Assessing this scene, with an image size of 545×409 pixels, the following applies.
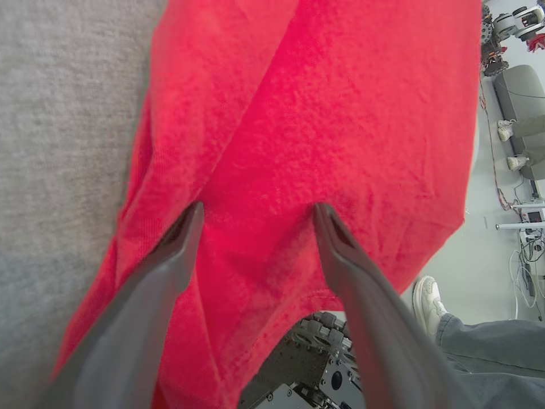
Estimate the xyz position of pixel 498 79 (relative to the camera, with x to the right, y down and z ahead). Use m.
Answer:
(1.899, -1.055, 2.398)

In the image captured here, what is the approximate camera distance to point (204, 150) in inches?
3.27

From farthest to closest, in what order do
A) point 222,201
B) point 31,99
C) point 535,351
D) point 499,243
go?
point 499,243 → point 535,351 → point 222,201 → point 31,99

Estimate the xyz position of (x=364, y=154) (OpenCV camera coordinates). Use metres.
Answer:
(0.036, -0.020, 0.113)

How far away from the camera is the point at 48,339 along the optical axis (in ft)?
0.221

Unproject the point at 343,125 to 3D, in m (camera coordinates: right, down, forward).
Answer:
(0.027, -0.030, 0.108)

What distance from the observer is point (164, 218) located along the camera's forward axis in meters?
0.079

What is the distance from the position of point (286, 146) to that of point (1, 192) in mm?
80

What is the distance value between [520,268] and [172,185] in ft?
9.355

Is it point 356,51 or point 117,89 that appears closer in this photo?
point 117,89

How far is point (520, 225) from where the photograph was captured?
2102 millimetres

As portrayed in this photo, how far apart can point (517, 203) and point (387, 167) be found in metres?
2.839

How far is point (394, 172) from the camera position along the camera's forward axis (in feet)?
0.396

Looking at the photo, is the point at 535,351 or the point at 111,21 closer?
the point at 111,21

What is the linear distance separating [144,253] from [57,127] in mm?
39

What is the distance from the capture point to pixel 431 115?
0.124 metres

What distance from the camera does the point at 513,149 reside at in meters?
2.393

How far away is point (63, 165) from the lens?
0.063m

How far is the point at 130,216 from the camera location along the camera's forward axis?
0.074m

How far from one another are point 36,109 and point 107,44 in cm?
2.5

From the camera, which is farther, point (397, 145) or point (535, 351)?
point (535, 351)

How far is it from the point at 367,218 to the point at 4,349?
0.125m

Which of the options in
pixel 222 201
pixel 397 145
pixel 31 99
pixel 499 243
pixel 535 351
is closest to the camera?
pixel 31 99
